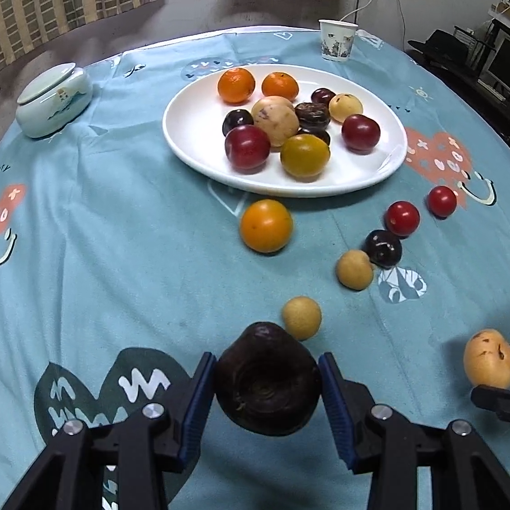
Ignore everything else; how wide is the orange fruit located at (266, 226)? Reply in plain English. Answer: In reality, the orange fruit located at (266, 226) is 3.9 cm wide.
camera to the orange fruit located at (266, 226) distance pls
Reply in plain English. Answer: The distance from the camera to the orange fruit located at (266, 226) is 18.7 cm.
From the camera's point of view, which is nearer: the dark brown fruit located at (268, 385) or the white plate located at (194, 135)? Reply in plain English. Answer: Between the dark brown fruit located at (268, 385) and the white plate located at (194, 135), the one more in the foreground is the dark brown fruit.
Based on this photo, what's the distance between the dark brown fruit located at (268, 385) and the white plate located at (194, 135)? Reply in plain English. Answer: The distance of the dark brown fruit located at (268, 385) from the white plate located at (194, 135) is about 25.2 cm.
